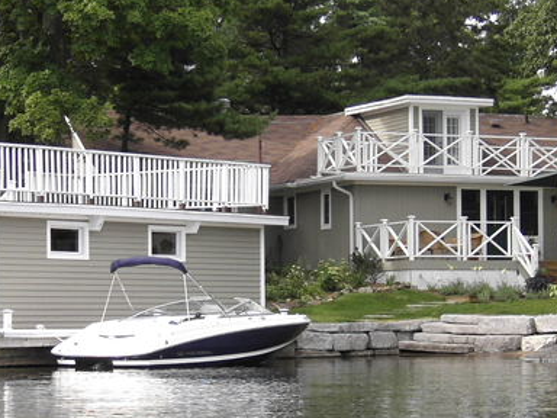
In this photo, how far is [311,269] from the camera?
35942mm

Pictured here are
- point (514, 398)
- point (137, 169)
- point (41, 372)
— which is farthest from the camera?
point (137, 169)

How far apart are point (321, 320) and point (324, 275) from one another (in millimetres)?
4317

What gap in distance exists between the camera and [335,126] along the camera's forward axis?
132ft

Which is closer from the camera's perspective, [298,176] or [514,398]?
[514,398]

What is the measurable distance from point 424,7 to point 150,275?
2662 cm

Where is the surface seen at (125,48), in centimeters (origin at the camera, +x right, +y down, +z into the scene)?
(-403, -422, 3226)

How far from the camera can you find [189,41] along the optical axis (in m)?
30.7

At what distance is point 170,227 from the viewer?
28.6 metres

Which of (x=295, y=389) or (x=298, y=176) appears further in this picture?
(x=298, y=176)

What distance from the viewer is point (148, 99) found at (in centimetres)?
3323

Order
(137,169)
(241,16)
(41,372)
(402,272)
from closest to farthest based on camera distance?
1. (41,372)
2. (137,169)
3. (402,272)
4. (241,16)

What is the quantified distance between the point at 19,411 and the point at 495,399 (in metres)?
6.43

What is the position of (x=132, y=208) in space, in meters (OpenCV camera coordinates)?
(-3.26, -0.02, 27.27)

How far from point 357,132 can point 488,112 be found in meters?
11.7

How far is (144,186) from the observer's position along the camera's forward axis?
92.1ft

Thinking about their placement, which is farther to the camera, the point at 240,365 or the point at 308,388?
the point at 240,365

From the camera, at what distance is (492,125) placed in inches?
1581

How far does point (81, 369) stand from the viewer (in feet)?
79.5

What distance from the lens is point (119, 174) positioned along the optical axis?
90.2 feet

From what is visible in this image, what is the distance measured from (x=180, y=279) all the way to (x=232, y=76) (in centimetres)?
1749

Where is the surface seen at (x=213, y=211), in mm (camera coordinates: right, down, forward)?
(-1558, 53, 29436)

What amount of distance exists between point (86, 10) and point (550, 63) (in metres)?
21.7
